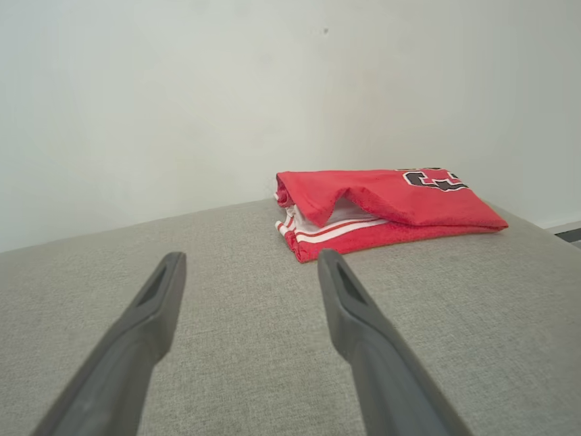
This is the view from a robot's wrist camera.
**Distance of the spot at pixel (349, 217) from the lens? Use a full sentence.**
The distance from the camera to the spot at pixel (349, 217) is 334 millimeters.

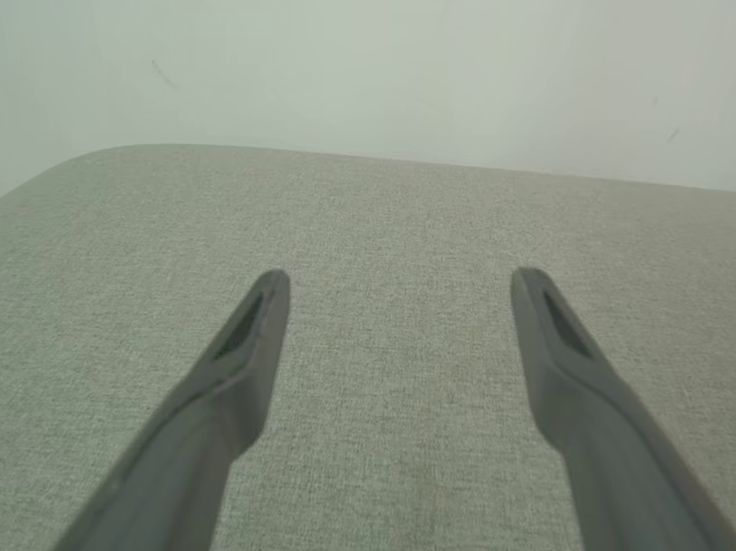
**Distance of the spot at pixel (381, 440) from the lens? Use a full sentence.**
The distance from the camera to the spot at pixel (381, 440) is 223 millimeters.

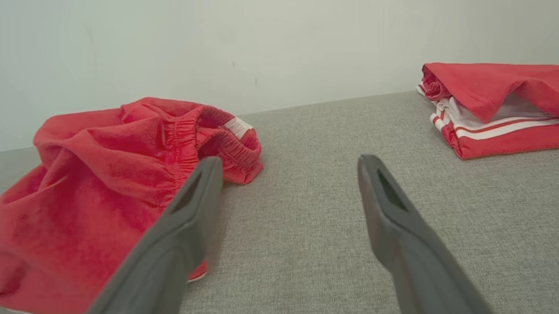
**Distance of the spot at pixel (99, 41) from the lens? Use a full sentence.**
The distance from the camera to the spot at pixel (99, 41) is 620 millimeters.

